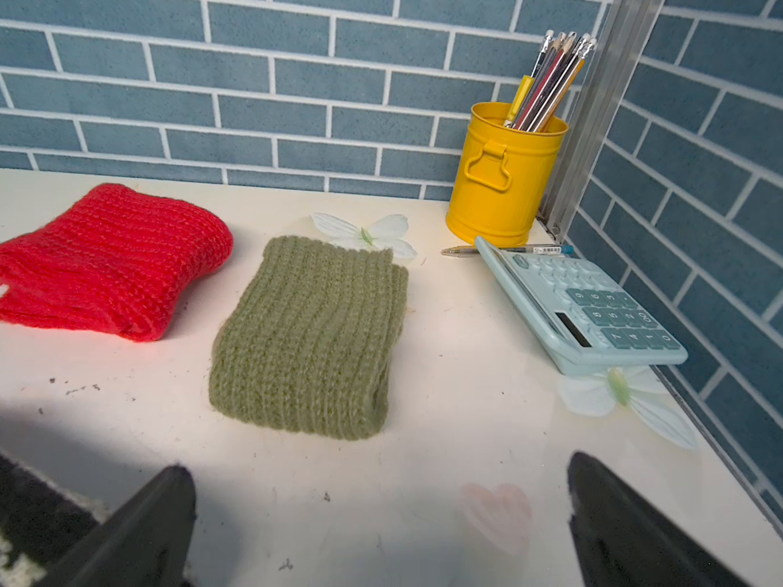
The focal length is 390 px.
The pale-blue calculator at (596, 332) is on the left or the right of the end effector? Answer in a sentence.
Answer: To reach the pale-blue calculator at (596, 332), the hand has to go right.
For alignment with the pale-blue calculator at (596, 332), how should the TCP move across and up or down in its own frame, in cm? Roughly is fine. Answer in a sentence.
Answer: To center the pale-blue calculator at (596, 332) on the tool axis, the gripper moves 17 cm to the right and 9 cm down.
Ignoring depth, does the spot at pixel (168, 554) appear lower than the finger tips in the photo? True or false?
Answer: True.
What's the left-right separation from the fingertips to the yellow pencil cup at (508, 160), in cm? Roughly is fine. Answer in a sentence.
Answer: Laterally, the yellow pencil cup at (508, 160) lies away from the gripper tips by 13 cm to the right.
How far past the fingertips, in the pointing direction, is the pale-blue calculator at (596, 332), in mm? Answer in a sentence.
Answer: For the fingertips to be even with the pale-blue calculator at (596, 332), the arm must advance 173 mm.
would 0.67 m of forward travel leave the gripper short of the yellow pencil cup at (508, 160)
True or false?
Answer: False.
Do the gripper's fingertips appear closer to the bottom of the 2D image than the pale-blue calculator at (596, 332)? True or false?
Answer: True.
